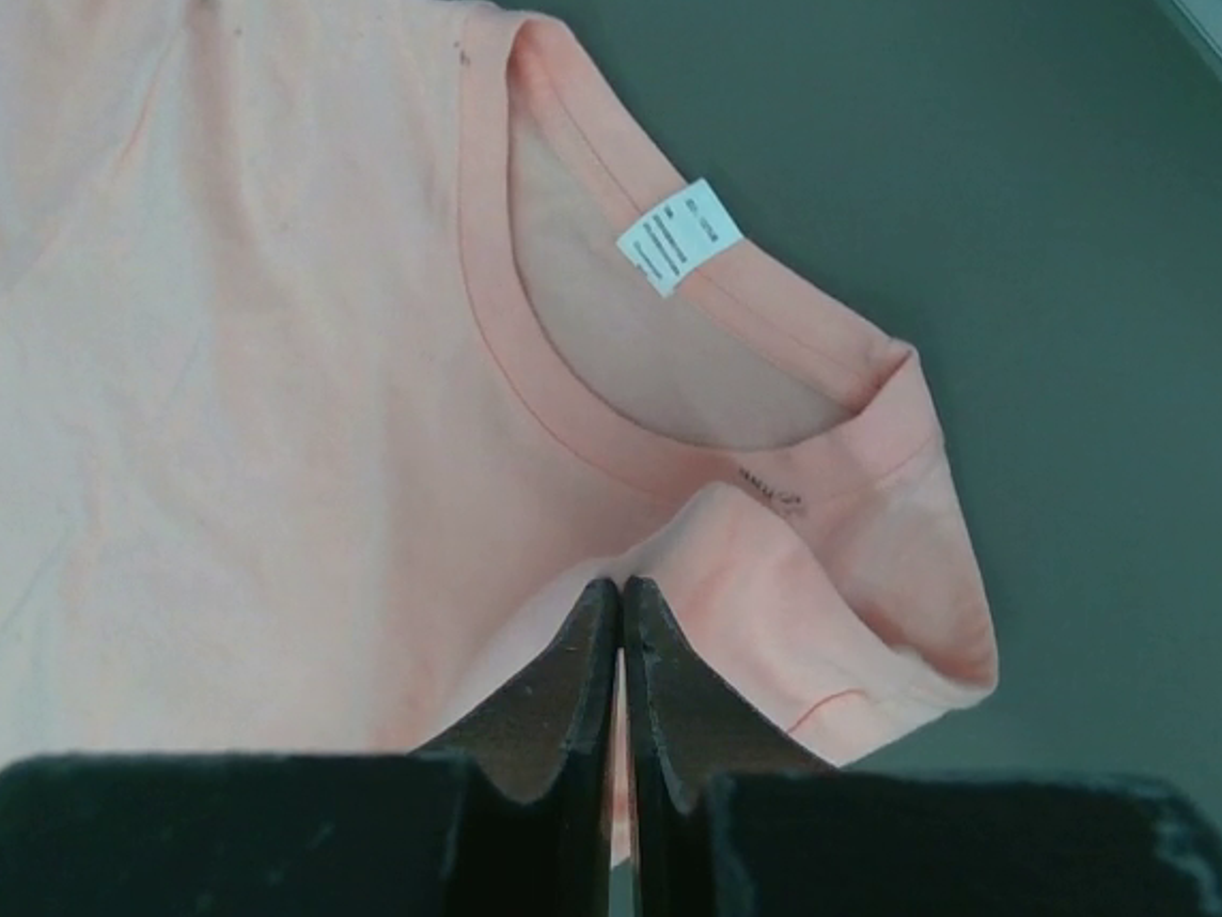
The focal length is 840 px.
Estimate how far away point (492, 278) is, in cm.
28.6
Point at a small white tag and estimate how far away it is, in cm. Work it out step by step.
Location: (676, 238)
Endpoints: (639, 268), (720, 205)
Size in the image = √((720 - 639)² + (268 - 205)²) = 103 px
Actual size ≈ 3.2 cm
Depth = focal length × actual size / size in the image = 840 × 3.2 / 103 = 26.1 cm
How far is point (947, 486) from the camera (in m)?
0.257
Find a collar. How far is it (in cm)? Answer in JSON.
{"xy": [648, 460], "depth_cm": 28.1}
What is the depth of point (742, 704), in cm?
9.1
